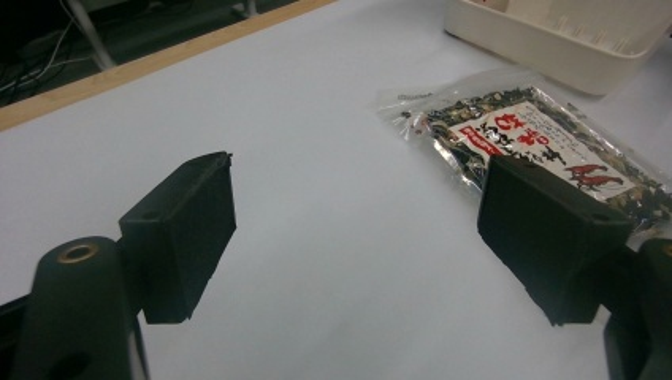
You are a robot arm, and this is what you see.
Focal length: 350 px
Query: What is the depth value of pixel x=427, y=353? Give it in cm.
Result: 20.8
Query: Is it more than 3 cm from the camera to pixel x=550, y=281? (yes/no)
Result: Yes
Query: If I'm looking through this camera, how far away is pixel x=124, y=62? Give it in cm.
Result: 159.4
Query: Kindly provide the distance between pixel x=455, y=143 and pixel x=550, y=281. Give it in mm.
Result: 240
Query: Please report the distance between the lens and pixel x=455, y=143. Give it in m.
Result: 0.304
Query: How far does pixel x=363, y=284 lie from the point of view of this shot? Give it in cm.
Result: 23.5
